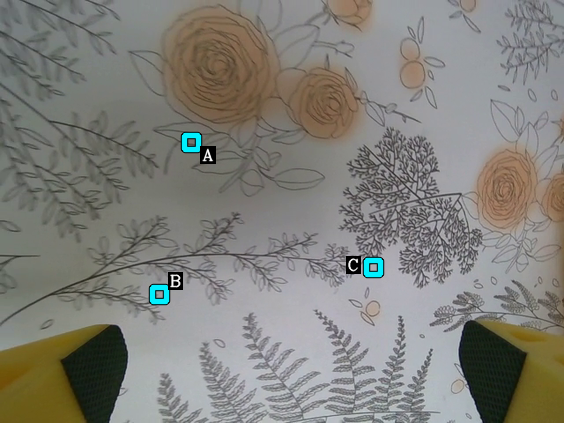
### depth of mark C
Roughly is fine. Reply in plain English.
Close to 15 cm.

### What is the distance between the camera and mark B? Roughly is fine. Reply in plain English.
Roughly 12 cm from the viewpoint.

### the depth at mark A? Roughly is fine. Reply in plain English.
It's roughly 12 cm from the lens.

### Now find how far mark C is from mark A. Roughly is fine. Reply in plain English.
My estimate is 9 cm.

